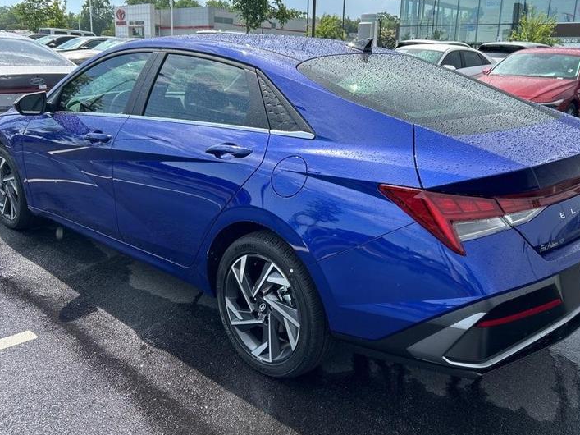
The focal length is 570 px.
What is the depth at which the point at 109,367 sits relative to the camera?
9.35ft

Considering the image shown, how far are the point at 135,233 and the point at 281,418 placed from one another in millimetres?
1440

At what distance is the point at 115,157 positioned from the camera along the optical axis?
3315mm

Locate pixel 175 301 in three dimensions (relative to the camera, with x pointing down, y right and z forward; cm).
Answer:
(53, -71, 359)

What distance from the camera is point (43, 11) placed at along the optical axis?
1701 inches

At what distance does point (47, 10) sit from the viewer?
143ft

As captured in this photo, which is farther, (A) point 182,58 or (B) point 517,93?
(B) point 517,93

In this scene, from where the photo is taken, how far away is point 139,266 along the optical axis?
13.6 ft

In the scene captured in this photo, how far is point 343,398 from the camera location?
2.61 m

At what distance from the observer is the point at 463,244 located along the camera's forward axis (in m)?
1.96

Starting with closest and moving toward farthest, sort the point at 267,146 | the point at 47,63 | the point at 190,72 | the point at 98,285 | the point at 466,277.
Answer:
the point at 466,277 < the point at 267,146 < the point at 190,72 < the point at 98,285 < the point at 47,63

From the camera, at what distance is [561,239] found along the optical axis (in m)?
2.20

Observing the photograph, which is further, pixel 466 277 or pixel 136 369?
pixel 136 369

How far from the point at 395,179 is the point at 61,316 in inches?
89.1

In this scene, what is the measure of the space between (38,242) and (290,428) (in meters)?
3.01

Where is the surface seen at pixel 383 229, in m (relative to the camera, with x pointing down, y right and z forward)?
(0.04, 0.35, 2.08)

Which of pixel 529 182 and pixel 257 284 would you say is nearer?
pixel 529 182

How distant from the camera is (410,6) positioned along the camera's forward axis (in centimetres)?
4105

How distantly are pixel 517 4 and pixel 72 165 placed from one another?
123 feet

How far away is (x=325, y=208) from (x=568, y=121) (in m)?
1.43

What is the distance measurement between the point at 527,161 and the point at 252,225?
1230mm

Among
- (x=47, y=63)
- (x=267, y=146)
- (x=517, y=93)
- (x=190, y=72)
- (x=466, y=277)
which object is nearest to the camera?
(x=466, y=277)

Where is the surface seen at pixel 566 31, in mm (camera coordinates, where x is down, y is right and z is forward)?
(-10168, 15127, 30163)
